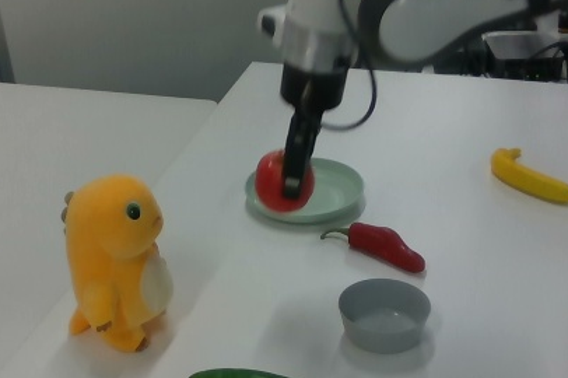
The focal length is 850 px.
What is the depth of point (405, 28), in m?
0.804
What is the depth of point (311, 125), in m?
0.999
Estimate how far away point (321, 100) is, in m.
0.978
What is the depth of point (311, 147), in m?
1.025
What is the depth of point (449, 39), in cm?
81.2
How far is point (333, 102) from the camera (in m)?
0.988
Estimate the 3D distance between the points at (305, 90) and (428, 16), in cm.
20.2
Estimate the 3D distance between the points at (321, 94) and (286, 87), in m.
0.044
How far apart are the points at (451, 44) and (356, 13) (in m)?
0.136
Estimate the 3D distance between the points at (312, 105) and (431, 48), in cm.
19.1
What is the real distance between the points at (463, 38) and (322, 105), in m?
0.203
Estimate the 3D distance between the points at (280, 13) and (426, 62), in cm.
20.8
